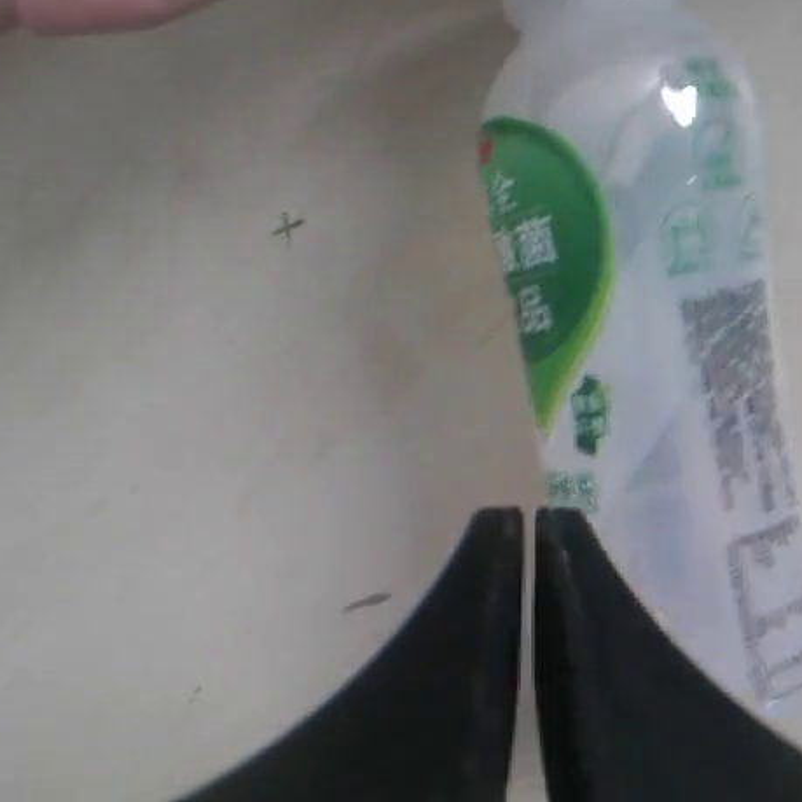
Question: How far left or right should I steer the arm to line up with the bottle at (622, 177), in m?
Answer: 0.017 right

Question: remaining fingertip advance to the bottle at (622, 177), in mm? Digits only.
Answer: 66

